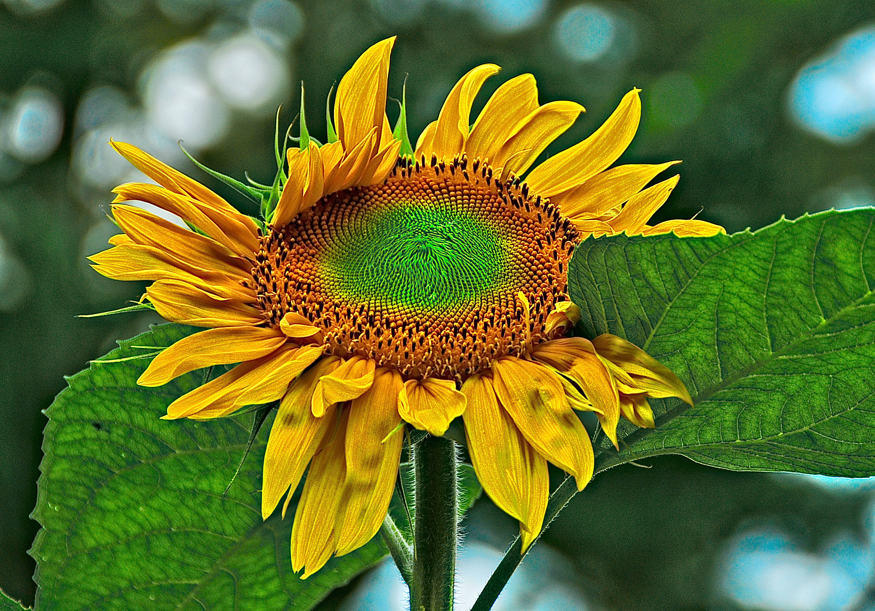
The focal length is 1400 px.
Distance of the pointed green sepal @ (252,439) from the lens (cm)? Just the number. 53.4
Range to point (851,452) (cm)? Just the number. 57.1
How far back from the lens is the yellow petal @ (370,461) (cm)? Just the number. 54.4
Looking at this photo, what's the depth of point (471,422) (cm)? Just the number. 55.3
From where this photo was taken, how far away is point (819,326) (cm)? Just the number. 53.2
